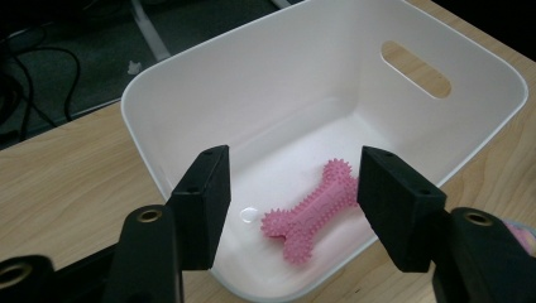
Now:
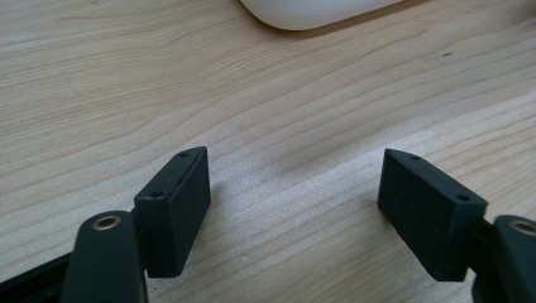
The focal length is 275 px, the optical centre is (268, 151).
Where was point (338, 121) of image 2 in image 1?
out of view
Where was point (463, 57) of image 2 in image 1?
[366, 291]
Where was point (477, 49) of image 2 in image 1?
[374, 282]
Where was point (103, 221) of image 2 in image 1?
on the gripper
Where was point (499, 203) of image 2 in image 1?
out of view
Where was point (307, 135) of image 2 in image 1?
out of view
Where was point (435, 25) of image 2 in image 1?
[351, 263]
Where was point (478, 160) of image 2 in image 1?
out of view
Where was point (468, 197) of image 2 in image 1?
on the gripper
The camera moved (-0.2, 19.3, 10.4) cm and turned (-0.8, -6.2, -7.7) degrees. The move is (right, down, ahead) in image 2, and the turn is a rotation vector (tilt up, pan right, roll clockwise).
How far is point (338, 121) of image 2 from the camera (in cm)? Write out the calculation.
In image 1: out of view, so can't triangulate
Depth by eye: about 12.6 cm
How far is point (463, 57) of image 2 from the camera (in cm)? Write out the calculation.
In image 1: (366, 291)
Lens distortion: small
Without the rotation = (366, 291) rotated by (0.8, 6.2, 7.7) degrees = (379, 306)
Shift in y = 306 - 57 = 249 px
Pixels from centre = 306 - 151 = 155 px
Depth = (focal length * move down - pixels from centre * move ahead) / shift = (275 * 19.3 - 155 * 10.4) / 249 = (5307.5 - 1612) / 249 = 3695.5 / 249 = 14.8 cm
